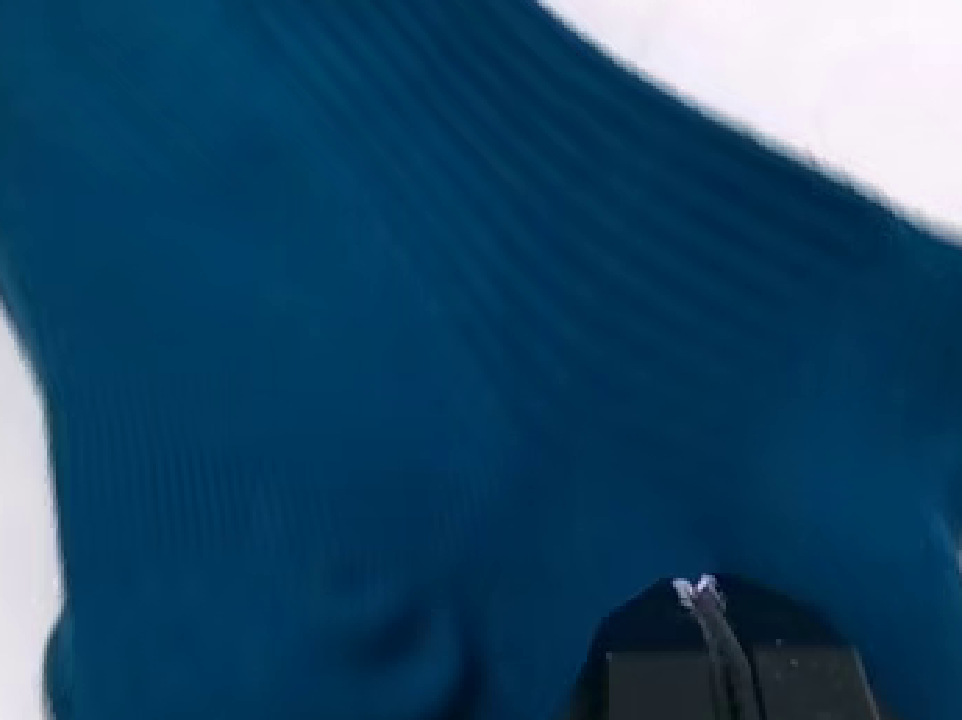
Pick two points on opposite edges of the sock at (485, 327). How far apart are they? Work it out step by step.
Real size ≈ 9.3 cm
Endpoints: (48, 430), (917, 226)
Size in pixels = √((917 - 48)² + (430 - 226)²) = 893 px
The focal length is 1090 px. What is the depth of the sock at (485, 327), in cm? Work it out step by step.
Distance from the camera = focal length × real size / size in pixels = 1090 × 9.3 / 893 = 11.4 cm
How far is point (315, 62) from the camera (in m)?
0.148
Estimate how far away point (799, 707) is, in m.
0.070
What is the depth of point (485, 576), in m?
0.103
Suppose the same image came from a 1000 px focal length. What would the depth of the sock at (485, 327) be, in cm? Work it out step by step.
Distance from the camera = focal length × real size / size in pixels = 1000 × 9.3 / 893 = 10.4 cm
